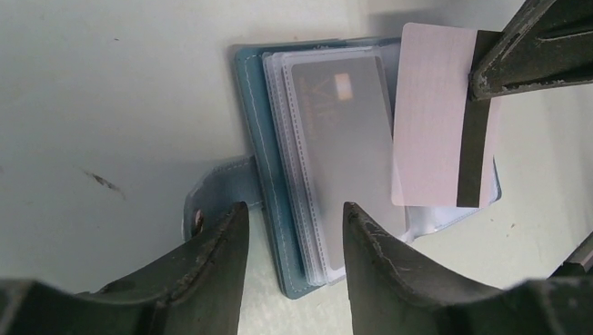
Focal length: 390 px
How far does the camera sit from point [495, 244]?
around 0.248 metres

I'm checking: point [350, 100] further than 0.1 metres from the camera?
yes

Under 0.04 metres from the camera, point [217, 320]?
no

Is point [496, 221] more remote from the camera than point [585, 48]?
yes

Please estimate how far point [217, 320] lies from point [358, 162].
around 0.101 metres

In this image, is point [358, 162] over 0.08 metres away from the camera?
yes

How far away from the viewer does point [328, 30] sit?
around 0.179 metres

